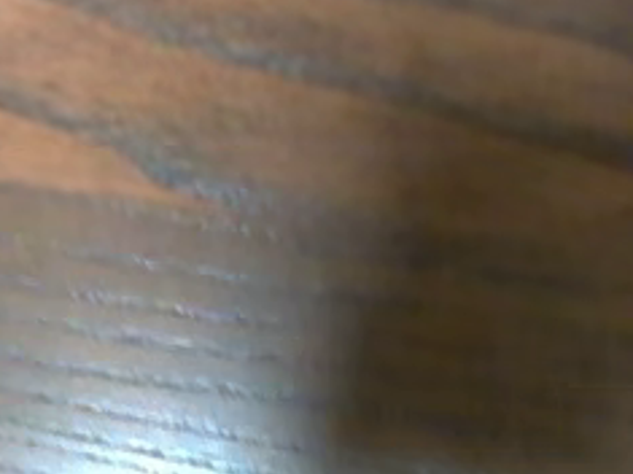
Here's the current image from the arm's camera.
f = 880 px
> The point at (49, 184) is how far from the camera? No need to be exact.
13 cm
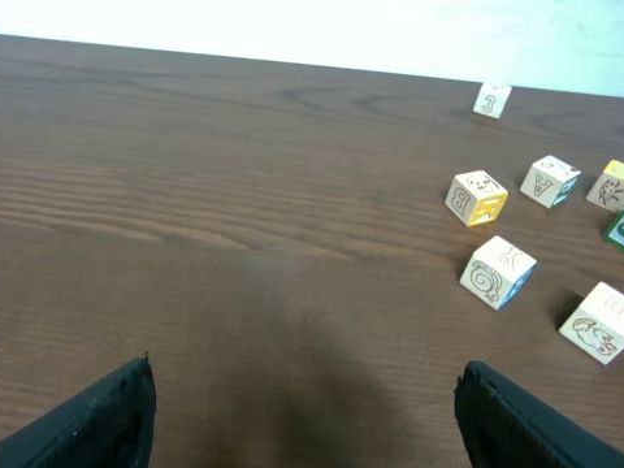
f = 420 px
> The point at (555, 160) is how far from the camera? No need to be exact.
36 cm
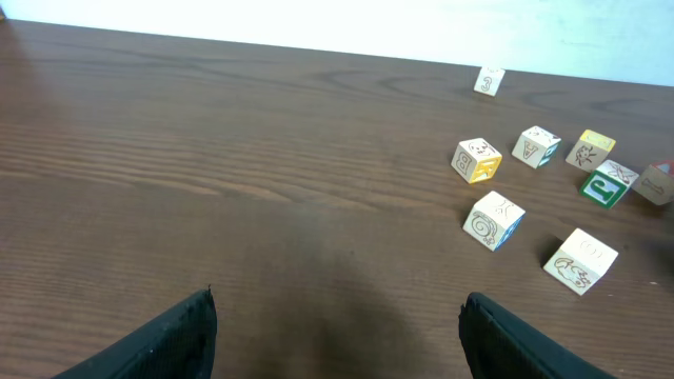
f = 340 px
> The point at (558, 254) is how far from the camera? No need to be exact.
25 cm
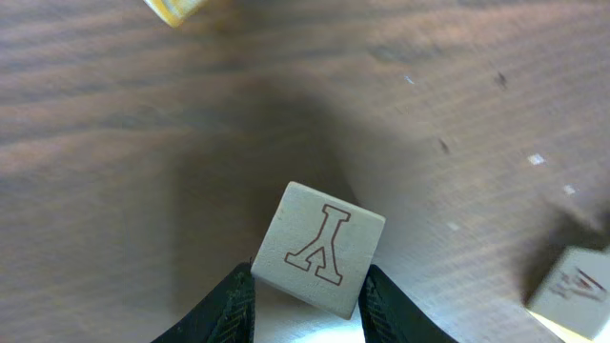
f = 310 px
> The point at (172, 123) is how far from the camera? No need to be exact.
12 cm
